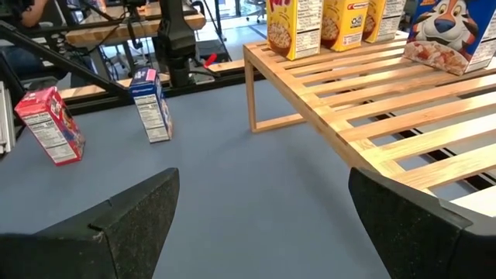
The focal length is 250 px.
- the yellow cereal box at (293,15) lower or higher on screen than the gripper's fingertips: higher
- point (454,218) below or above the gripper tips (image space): below
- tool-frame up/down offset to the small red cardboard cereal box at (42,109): down by 0.042 m
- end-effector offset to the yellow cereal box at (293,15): right by 0.044 m, up by 0.087 m, forward by 0.231 m
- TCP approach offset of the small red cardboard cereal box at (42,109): 0.289 m
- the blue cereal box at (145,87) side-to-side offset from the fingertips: left by 0.185 m
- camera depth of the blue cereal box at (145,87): 0.429 m
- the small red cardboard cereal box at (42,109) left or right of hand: left
